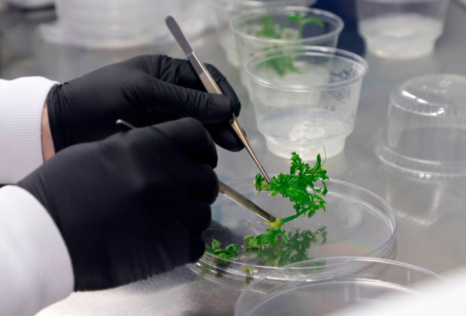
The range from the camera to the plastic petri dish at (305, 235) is 0.53 metres.
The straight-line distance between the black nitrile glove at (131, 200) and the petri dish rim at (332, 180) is 0.18 metres.
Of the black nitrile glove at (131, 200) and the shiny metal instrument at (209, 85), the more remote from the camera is the shiny metal instrument.
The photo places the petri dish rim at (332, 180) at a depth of 0.59 metres.
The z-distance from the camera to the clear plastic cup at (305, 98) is 0.62 metres.
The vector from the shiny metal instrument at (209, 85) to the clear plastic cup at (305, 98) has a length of 0.09 metres.
